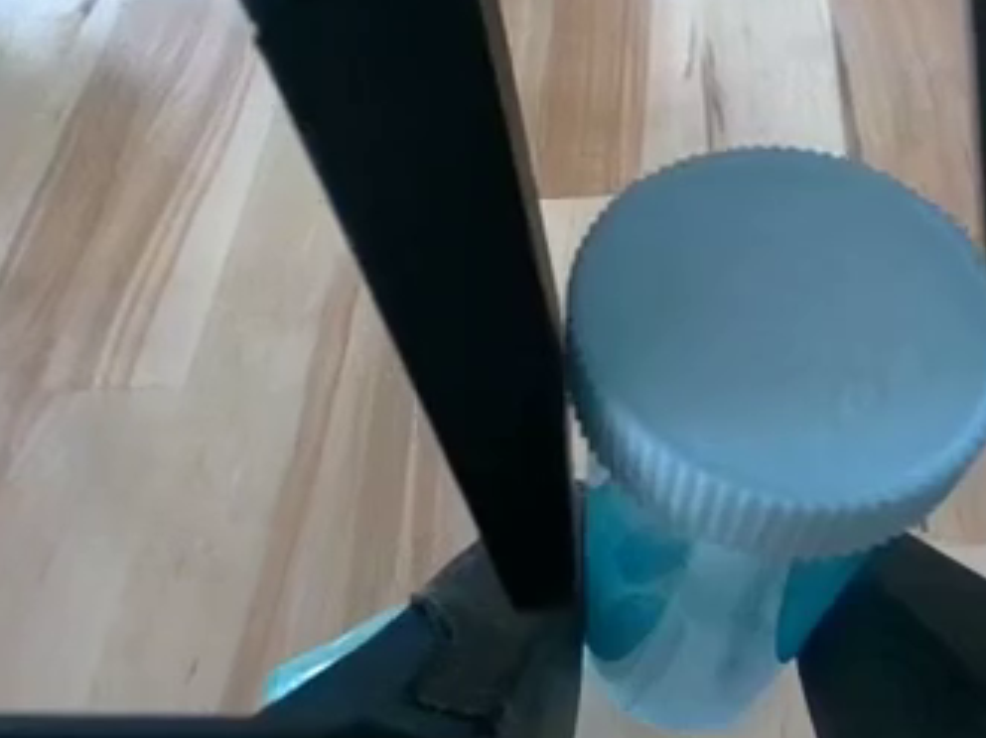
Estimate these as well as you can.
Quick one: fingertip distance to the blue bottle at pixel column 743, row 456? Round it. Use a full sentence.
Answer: From the end effector fingertips to the blue bottle at pixel column 743, row 456 it is 5 cm.
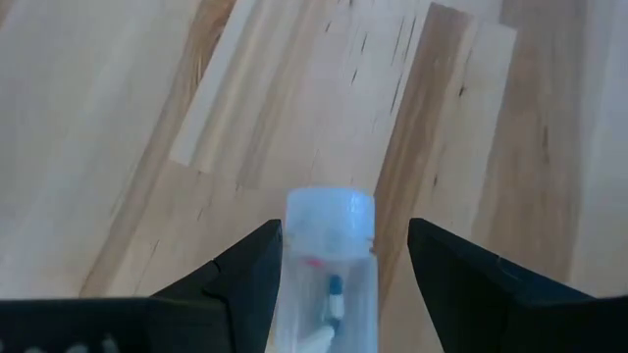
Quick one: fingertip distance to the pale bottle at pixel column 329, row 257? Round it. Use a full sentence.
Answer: From the end effector fingertips to the pale bottle at pixel column 329, row 257 it is 1 cm.
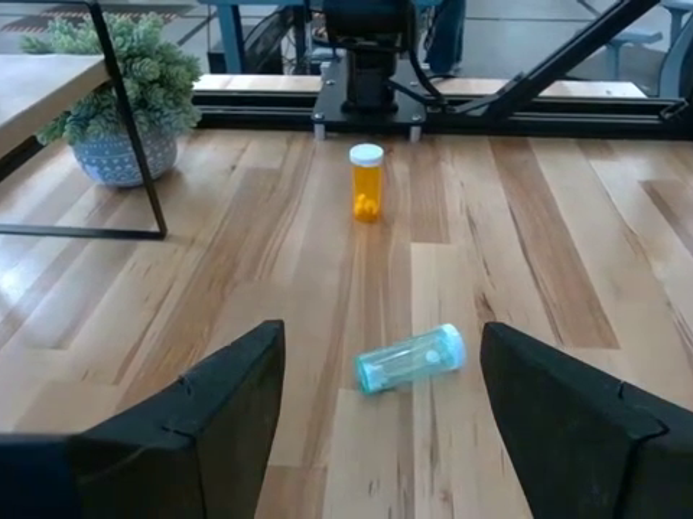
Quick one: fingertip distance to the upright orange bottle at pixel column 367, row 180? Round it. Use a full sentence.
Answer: From the end effector fingertips to the upright orange bottle at pixel column 367, row 180 it is 29 cm.
